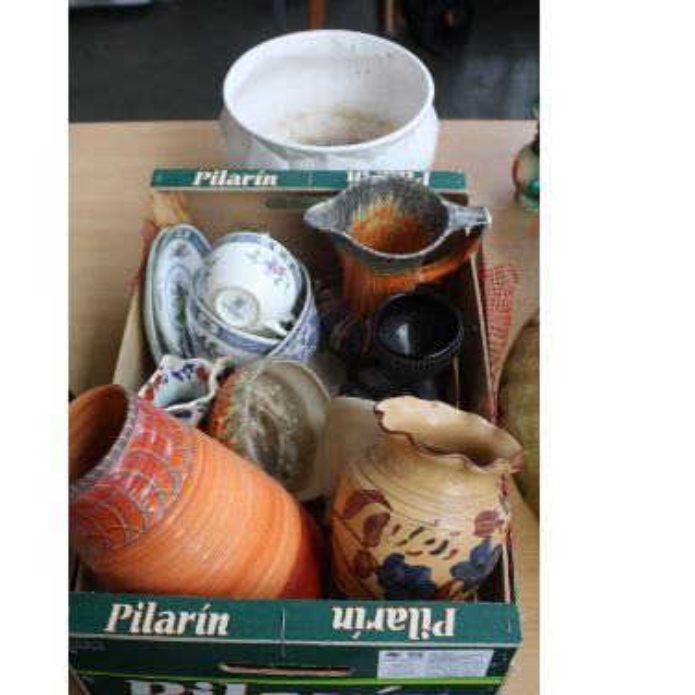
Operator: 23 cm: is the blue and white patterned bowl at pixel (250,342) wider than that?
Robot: No.
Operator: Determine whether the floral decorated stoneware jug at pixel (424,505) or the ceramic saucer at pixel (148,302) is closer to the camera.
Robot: floral decorated stoneware jug
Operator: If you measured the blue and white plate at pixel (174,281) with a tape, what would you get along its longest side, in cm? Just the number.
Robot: 14.7
